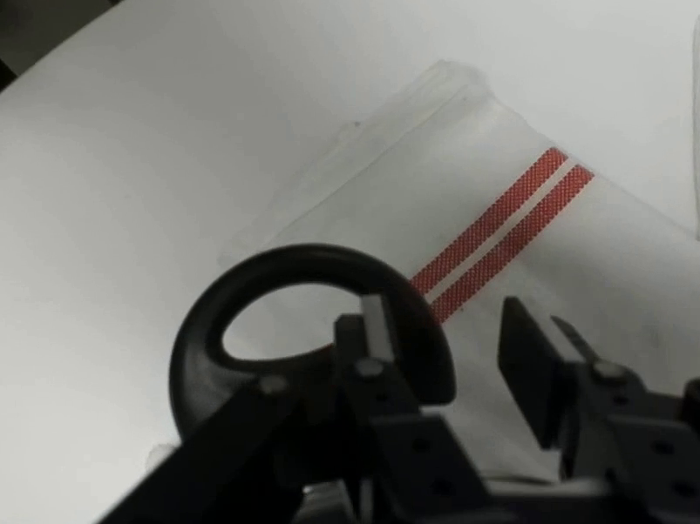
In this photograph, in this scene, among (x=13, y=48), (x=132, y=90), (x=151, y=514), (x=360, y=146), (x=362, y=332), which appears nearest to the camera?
(x=151, y=514)

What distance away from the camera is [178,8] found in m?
0.371

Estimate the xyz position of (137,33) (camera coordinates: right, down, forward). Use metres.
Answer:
(-0.124, -0.133, 0.369)

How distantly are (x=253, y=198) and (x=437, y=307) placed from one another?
0.360ft

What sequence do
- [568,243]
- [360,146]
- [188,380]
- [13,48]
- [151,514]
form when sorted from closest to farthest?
[151,514] < [188,380] < [568,243] < [360,146] < [13,48]

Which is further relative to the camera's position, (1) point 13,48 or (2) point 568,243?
(1) point 13,48

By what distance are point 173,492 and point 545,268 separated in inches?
9.26

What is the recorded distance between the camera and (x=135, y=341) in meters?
0.310

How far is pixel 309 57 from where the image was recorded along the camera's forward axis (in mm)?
352

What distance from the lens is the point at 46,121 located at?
35.6 cm

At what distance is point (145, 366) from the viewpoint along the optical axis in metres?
0.305

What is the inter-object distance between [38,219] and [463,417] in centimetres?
24.1

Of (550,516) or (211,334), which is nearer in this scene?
(550,516)

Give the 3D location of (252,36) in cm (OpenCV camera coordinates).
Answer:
(-5.5, -12.7, 36.0)

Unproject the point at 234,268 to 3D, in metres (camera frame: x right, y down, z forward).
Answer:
(-0.034, 0.002, 0.187)

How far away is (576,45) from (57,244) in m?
0.290

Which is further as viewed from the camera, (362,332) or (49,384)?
(49,384)

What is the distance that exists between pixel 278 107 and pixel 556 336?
0.777 feet

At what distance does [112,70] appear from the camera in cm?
36.2

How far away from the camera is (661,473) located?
9.4cm

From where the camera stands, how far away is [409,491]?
0.089 metres

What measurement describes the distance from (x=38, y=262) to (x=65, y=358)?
5.5 cm

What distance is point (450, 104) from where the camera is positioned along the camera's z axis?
325 mm
